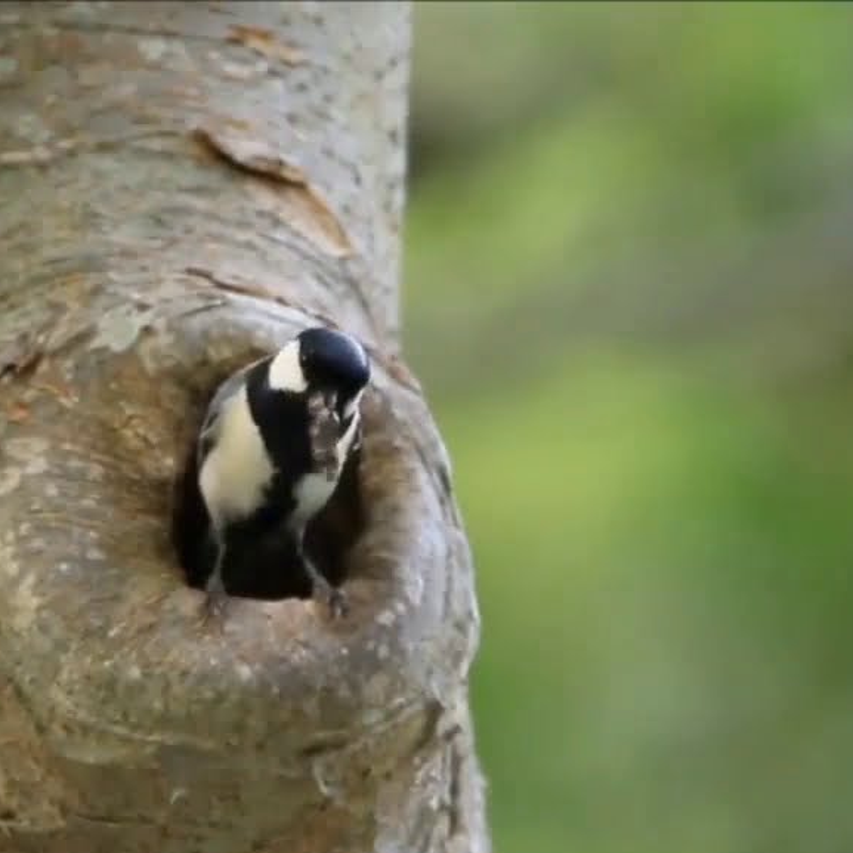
### Taking 190 centimetres as the threshold, is the knot on trunk beyond it from the camera?
no

### Work out how far the small dark hole in bark at <272, 552> is from the camera's viewpoint.
126 centimetres

### What's the depth to the small black and white bird at <280, 450>?
123 centimetres

### Give me the range from the camera to the spot at <157, 770>.
123 centimetres

### how far is it the small black and white bird at <280, 450> to the knot on trunk at <130, 614>
7 centimetres

### If you stretched a string from the spot at <49, 157> straight to the small dark hole in bark at <272, 552>, how long would it be?
23 centimetres

